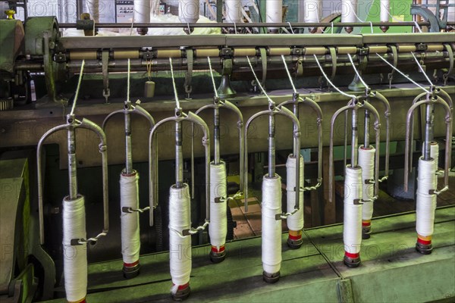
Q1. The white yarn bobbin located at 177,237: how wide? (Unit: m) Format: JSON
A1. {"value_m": 0.07}

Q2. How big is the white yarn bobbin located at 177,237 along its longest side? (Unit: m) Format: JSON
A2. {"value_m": 0.36}

